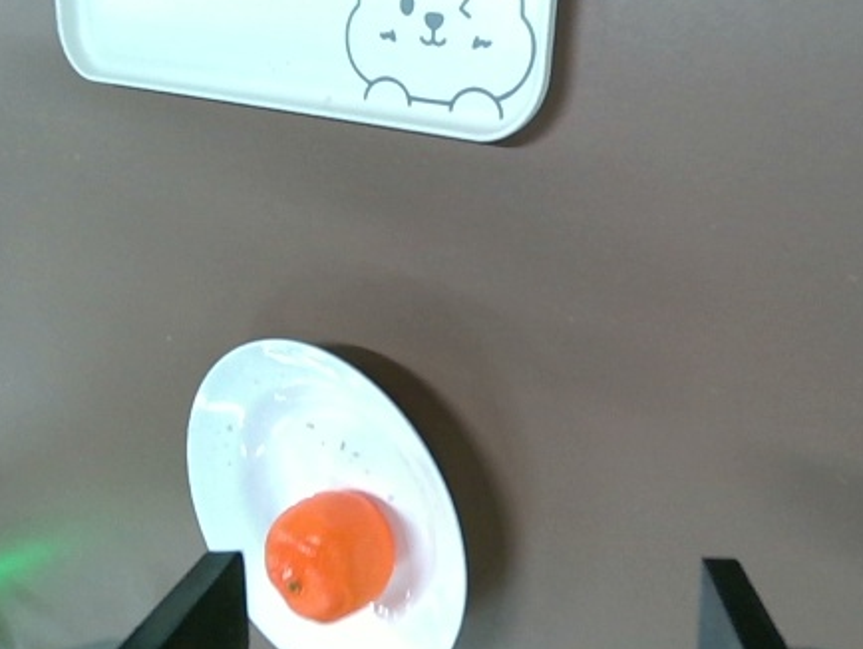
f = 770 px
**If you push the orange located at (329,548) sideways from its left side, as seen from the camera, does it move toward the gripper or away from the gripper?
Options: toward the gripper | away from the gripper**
toward the gripper

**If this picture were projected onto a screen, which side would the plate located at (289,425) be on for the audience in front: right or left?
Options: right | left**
left

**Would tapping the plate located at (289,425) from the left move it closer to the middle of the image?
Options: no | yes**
yes

